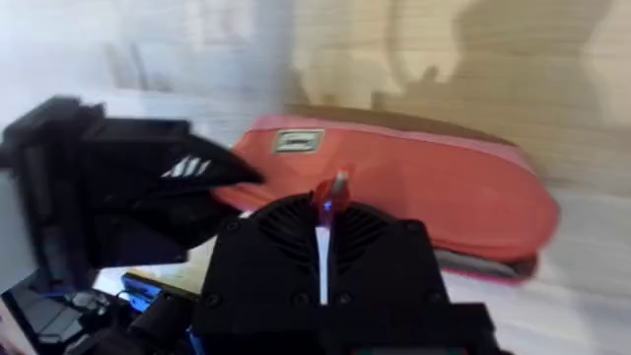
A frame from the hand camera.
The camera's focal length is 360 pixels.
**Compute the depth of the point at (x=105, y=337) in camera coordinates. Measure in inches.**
17.7 in

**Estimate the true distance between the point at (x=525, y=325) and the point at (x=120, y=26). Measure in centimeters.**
46.8 cm

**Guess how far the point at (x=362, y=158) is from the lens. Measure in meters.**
0.235 m

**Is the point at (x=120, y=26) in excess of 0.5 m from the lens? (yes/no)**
No

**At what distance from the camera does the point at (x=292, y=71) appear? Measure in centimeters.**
29.8 cm

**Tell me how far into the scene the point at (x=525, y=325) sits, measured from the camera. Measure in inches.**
12.7 in

